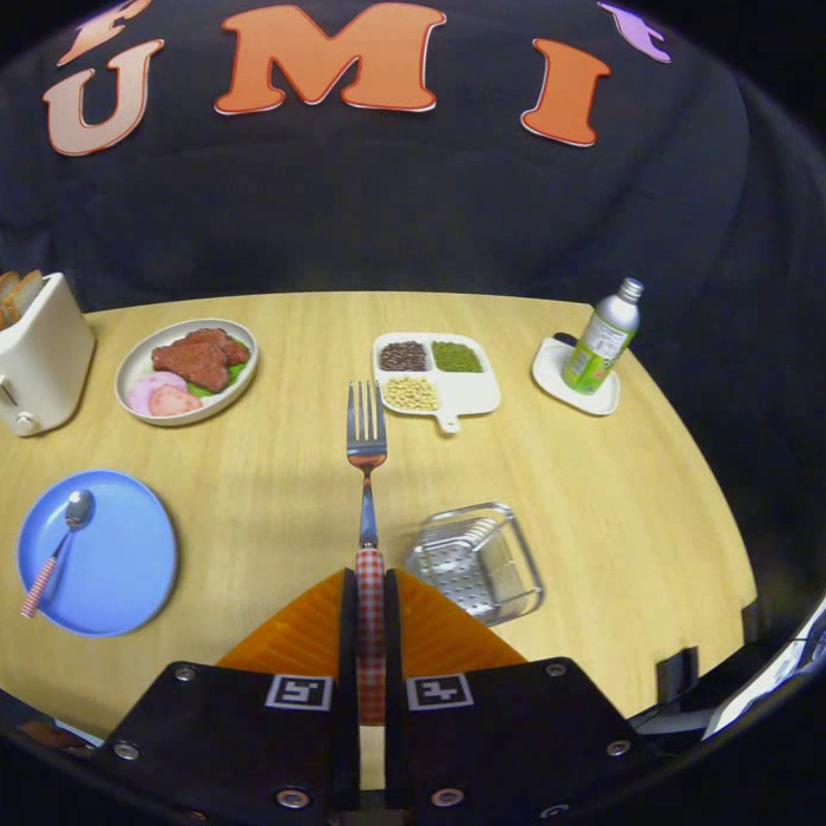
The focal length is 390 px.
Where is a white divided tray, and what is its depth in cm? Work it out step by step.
Pixel: (473, 392)
Edges: (378, 382), (497, 382)
Apparent size = 497 − 378 = 119 px
Real size ≈ 14.8 cm
Distance from the camera = focal length × real size / apparent size = 390 × 14.8 / 119 = 48.5 cm
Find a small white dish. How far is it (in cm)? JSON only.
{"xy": [556, 373], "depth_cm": 48.8}
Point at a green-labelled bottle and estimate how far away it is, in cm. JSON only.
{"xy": [602, 336], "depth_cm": 40.3}
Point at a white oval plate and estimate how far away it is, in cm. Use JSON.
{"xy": [137, 373], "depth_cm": 45.2}
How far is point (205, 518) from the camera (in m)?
0.33
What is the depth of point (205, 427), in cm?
40.4
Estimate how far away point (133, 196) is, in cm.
49.8
